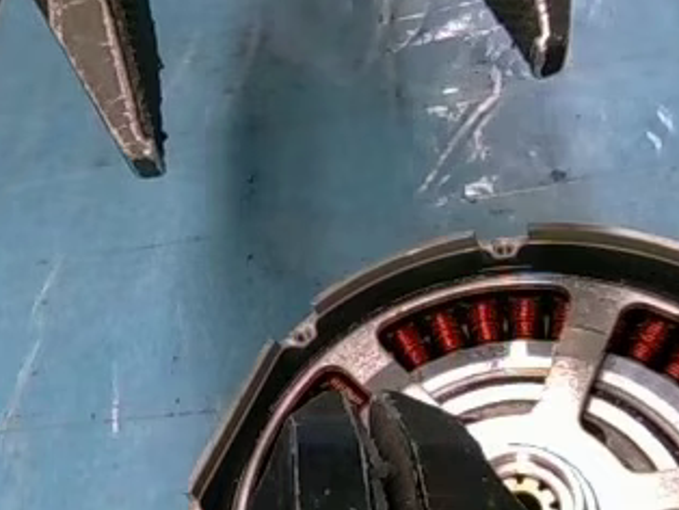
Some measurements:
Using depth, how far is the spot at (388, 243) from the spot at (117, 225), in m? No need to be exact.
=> ~0.07 meters
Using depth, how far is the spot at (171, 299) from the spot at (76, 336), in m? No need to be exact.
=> ~0.02 meters
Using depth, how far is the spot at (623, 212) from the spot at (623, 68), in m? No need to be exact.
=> ~0.04 meters
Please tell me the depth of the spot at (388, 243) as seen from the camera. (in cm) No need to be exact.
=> ~18 centimeters
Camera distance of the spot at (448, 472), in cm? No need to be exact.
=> ~8 centimeters
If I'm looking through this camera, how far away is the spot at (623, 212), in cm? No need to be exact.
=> ~17 centimeters
